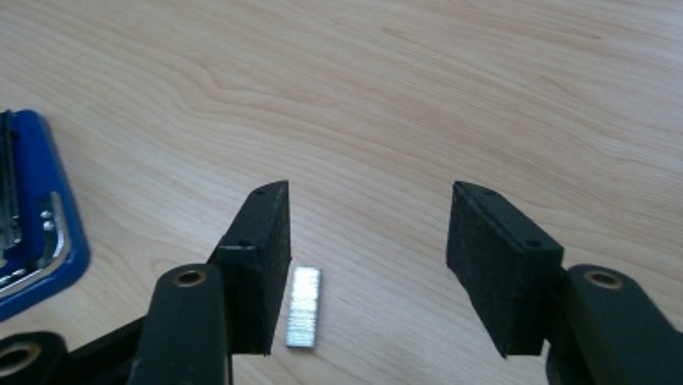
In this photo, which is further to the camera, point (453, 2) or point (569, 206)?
point (453, 2)

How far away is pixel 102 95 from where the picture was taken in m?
0.263

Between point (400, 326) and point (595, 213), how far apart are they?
11.6 cm

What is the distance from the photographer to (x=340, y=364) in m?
0.165

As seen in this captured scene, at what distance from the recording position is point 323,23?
28.9 cm

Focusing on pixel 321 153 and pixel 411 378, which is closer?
pixel 411 378

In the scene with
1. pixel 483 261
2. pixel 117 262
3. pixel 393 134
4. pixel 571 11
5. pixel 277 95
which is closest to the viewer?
pixel 483 261

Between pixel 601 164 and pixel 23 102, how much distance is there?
374mm

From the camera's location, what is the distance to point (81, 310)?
0.185 metres

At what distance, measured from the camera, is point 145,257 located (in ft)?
0.647

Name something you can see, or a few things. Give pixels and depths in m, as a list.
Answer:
- strip (305, 308): 0.171 m
- stapler (7, 231): 0.181 m

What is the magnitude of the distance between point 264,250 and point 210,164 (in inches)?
6.60

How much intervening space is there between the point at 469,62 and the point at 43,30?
340 millimetres

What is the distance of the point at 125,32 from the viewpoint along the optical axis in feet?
0.983

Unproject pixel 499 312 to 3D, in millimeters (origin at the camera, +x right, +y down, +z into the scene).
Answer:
(32, 24, 78)

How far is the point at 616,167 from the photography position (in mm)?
208

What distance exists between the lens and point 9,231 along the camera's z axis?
0.182 m

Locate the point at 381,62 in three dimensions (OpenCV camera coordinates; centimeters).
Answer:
(2.7, -9.0, 26.3)
